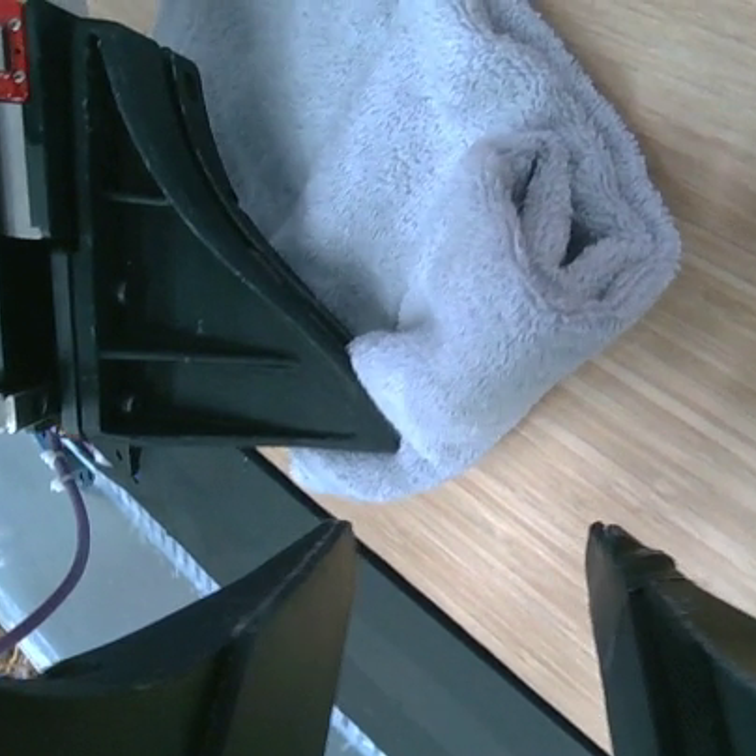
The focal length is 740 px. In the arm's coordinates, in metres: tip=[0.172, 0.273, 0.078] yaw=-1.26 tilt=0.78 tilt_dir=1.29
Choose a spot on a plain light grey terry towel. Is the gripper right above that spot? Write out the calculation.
Plain light grey terry towel: at (431, 159)
Going straight down, the gripper lands at: (627, 432)
Gap right in the picture: about -0.049 m
Gap up in the picture: about 0.065 m
Picture right, in the arm's axes = (cos(yaw), sin(yaw)) = (cos(-1.26), sin(-1.26)) = (0.306, -0.952)
Picture up, in the arm's axes = (-sin(yaw), cos(yaw)) = (0.952, 0.306)
Move = gap right * picture right + gap up * picture up = -0.049 * (0.306, -0.952) + 0.065 * (0.952, 0.306) = (0.047, 0.067) m
Target = tip + move = (0.172, 0.273) + (0.047, 0.067) = (0.219, 0.340) m
Distance to move = sqrt(0.047^2 + 0.067^2) = 0.082 m
Lined up (within 0.02 m)? 0.082 >= 0.02, so no
